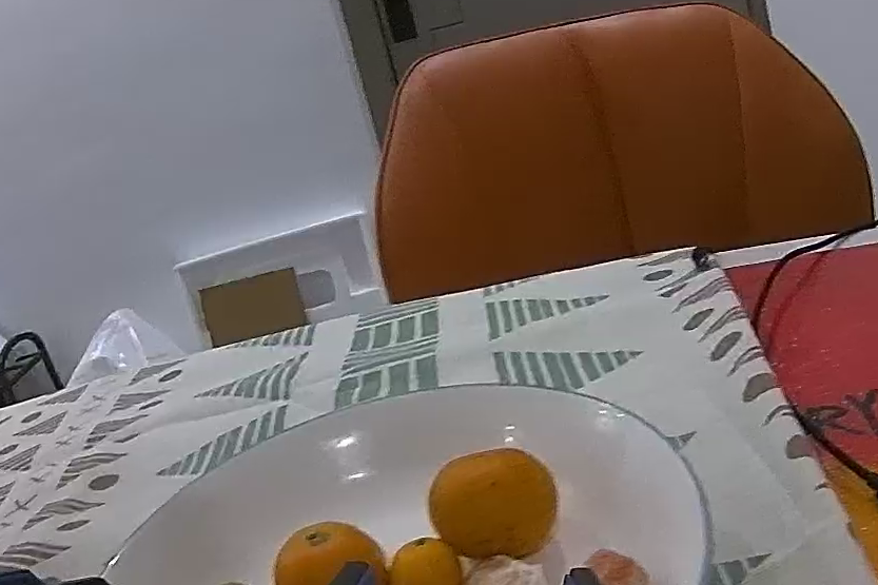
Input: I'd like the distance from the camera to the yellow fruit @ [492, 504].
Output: around 25.1 centimeters
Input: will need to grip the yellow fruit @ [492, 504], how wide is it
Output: around 4.2 centimeters
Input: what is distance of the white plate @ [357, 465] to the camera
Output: around 31.2 centimeters
